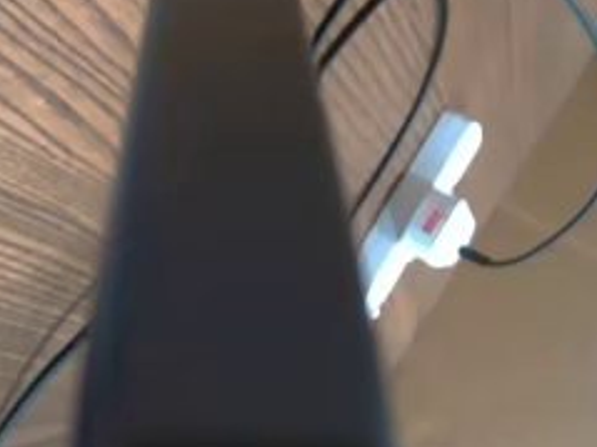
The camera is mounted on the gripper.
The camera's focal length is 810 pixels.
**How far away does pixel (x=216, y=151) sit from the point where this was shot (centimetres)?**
6.2 centimetres

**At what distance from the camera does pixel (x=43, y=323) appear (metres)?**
0.313 metres

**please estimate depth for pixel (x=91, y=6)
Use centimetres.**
25.5 centimetres

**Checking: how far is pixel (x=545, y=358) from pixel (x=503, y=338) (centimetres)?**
5.2 centimetres

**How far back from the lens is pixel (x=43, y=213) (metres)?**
0.282 metres

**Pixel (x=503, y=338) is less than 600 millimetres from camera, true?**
No

